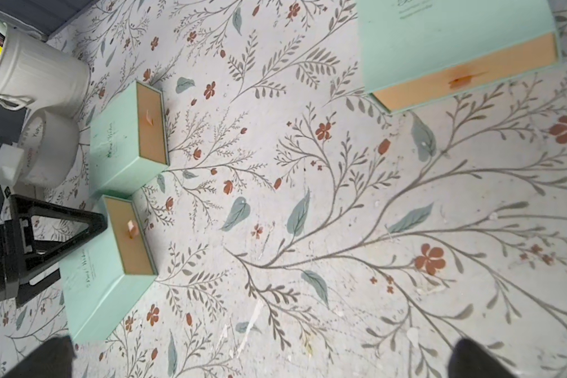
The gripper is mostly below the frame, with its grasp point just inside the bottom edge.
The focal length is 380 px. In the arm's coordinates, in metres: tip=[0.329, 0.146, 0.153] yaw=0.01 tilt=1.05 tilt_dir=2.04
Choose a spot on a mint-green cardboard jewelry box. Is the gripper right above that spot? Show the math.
Mint-green cardboard jewelry box: pixel (127, 154)
Where the gripper would land: (435, 346)
Offset right in the image ≈ -0.248 m
Offset up in the image ≈ 0.150 m
Image right, in the arm's axes = (cos(yaw), sin(yaw)) = (cos(0.01), sin(0.01)) = (1.000, 0.010)
Image up, in the arm's axes = (-sin(yaw), cos(yaw)) = (-0.010, 1.000)
Move = offset right * image right + offset up * image up = -0.248 * (1.000, 0.010) + 0.150 * (-0.010, 1.000) = (-0.249, 0.148) m
Goal = tip + move = (0.329, 0.146) + (-0.249, 0.148) = (0.080, 0.294) m
Length of the move = sqrt((-0.249)^2 + 0.148^2) = 0.290 m
Lined up (within 0.02 m)? 0.290 >= 0.02, so no
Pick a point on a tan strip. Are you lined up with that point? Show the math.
Tan strip: pixel (529, 56)
Where the gripper would land: (435, 346)
Offset right in the image ≈ 0.073 m
Offset up in the image ≈ 0.121 m
Image right, in the arm's axes = (cos(yaw), sin(yaw)) = (cos(0.01), sin(0.01)) = (1.000, 0.010)
Image up, in the arm's axes = (-sin(yaw), cos(yaw)) = (-0.010, 1.000)
Move = offset right * image right + offset up * image up = 0.073 * (1.000, 0.010) + 0.121 * (-0.010, 1.000) = (0.072, 0.122) m
Goal = tip + move = (0.329, 0.146) + (0.072, 0.122) = (0.401, 0.268) m
Length of the move = sqrt(0.072^2 + 0.122^2) = 0.142 m
Lined up (within 0.02 m)? 0.142 >= 0.02, so no
